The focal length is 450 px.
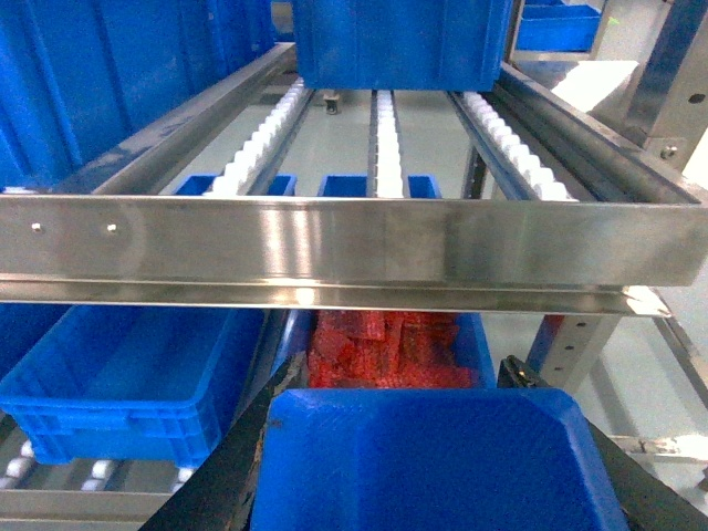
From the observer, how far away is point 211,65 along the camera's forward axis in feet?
2.297

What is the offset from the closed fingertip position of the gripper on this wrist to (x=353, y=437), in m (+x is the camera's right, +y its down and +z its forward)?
(-0.010, -0.001, -0.041)

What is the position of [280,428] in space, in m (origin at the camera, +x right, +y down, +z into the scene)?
(-0.013, 0.023, 0.067)

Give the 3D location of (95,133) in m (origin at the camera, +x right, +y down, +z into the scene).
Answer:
(-0.248, -0.133, 0.408)

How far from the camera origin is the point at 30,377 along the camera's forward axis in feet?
2.323

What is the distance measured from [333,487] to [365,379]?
0.736 metres

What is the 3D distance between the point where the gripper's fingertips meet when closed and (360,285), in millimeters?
257

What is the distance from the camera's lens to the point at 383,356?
83.2 cm

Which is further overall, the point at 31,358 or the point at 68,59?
the point at 31,358

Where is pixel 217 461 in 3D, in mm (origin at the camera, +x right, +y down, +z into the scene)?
(-21, 27, 64)

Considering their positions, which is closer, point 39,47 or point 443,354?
point 39,47

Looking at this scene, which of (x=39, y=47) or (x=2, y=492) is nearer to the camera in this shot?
(x=39, y=47)

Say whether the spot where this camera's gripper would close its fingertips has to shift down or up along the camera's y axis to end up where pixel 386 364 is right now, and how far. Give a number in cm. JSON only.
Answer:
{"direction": "down", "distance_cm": 13.7}

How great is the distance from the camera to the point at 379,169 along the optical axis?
0.439 m

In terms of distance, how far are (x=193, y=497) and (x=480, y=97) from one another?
73.8 cm

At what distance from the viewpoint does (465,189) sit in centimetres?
123.5

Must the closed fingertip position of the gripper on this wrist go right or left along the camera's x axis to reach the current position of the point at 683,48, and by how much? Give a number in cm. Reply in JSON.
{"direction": "right", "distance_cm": 24.5}

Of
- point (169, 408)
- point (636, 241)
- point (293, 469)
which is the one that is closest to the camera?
point (293, 469)

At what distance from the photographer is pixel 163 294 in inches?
14.04

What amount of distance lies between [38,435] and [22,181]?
0.508 m

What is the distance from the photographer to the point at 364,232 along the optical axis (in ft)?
1.048

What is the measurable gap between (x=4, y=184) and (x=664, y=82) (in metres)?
0.557

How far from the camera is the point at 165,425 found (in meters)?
0.658

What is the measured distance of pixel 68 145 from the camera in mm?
375

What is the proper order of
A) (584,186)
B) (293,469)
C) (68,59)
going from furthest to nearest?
(584,186)
(68,59)
(293,469)

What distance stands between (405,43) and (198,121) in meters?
0.357
